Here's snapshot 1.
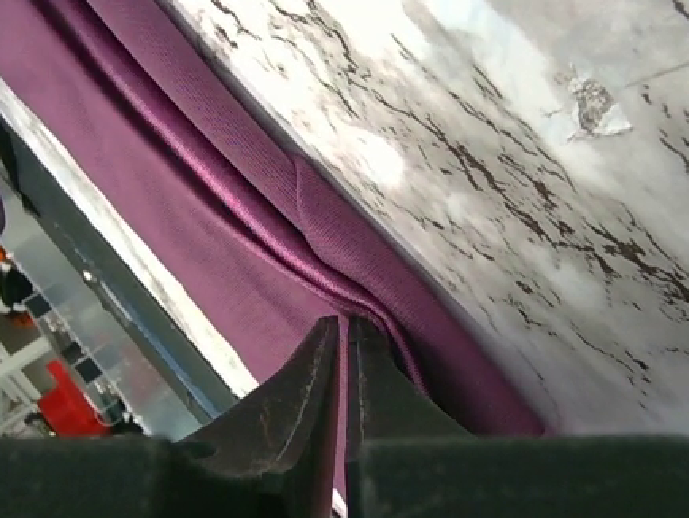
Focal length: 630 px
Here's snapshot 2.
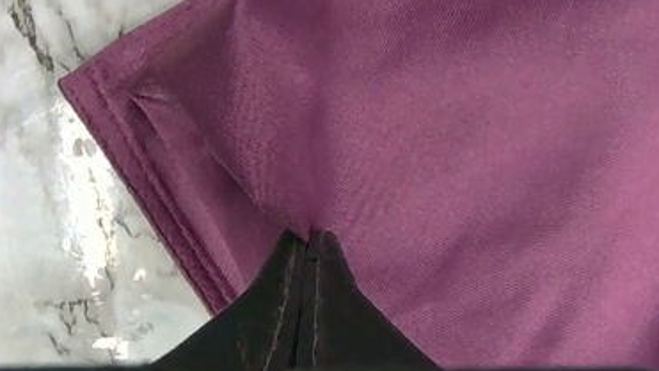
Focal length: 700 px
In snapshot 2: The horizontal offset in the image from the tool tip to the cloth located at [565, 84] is 6.3 cm to the right.
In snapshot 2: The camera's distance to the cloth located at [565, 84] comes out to 17.3 cm.
